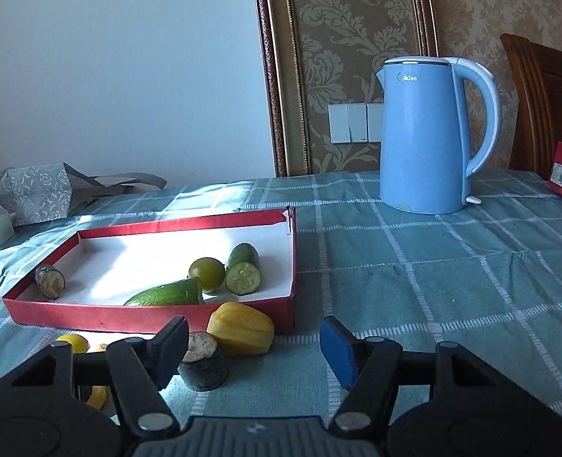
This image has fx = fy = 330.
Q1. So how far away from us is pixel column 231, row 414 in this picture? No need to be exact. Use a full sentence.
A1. The z-distance from the camera to pixel column 231, row 414 is 0.19 m.

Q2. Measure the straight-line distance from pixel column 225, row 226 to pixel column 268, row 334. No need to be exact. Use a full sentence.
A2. distance from pixel column 225, row 226 to pixel column 268, row 334 is roughly 0.22 m

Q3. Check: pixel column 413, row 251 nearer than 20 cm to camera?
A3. no

